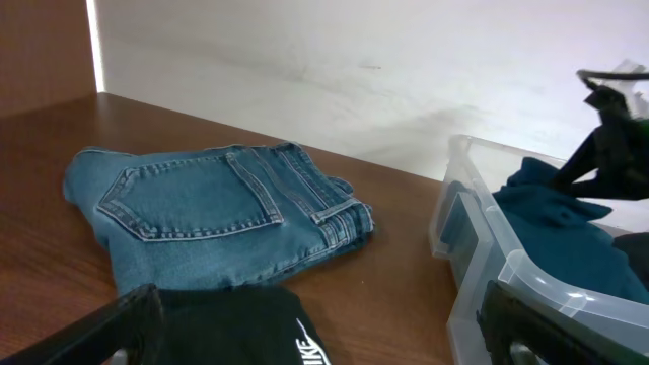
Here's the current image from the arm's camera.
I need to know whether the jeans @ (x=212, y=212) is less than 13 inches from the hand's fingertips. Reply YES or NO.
YES
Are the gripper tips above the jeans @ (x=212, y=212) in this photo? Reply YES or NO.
NO
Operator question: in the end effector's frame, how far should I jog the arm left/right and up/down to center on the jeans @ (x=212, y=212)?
4.3 inches to the left and 3.6 inches down
